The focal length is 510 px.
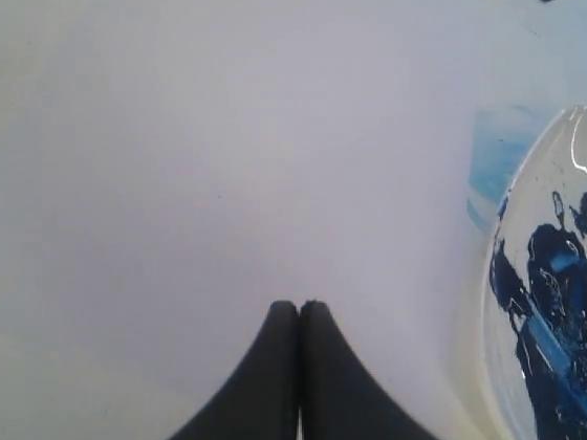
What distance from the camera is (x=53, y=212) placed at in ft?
0.58

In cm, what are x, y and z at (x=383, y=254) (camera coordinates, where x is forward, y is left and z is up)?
(24.8, -4.3, -1.6)

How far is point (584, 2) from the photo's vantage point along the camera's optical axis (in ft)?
1.51

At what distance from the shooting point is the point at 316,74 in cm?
26.3

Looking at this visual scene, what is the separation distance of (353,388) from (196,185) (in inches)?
5.56

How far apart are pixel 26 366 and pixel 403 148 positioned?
0.665 feet

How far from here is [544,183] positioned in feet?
1.04

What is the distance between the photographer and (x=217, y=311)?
196mm

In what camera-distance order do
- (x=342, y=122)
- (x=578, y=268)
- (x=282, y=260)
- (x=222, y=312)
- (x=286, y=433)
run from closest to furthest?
(x=286, y=433), (x=222, y=312), (x=282, y=260), (x=342, y=122), (x=578, y=268)

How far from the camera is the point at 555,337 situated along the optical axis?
28.2 centimetres

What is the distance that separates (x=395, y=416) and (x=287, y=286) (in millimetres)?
142

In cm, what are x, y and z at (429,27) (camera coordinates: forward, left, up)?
(32.8, -8.7, 12.3)

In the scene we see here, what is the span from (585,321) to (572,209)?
72 mm

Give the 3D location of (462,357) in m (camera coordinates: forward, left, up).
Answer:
(0.246, -0.079, -0.064)

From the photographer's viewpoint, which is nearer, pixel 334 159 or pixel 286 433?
pixel 286 433

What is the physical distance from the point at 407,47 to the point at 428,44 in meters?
0.02

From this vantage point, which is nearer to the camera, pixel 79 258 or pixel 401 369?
pixel 79 258

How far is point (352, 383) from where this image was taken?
8.3 cm

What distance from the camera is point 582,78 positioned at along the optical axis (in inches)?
16.06

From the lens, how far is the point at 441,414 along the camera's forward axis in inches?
9.26

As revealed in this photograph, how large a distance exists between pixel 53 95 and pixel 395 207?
0.16 metres

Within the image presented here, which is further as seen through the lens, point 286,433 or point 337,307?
point 337,307

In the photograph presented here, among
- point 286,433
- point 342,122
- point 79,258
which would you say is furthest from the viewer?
point 342,122
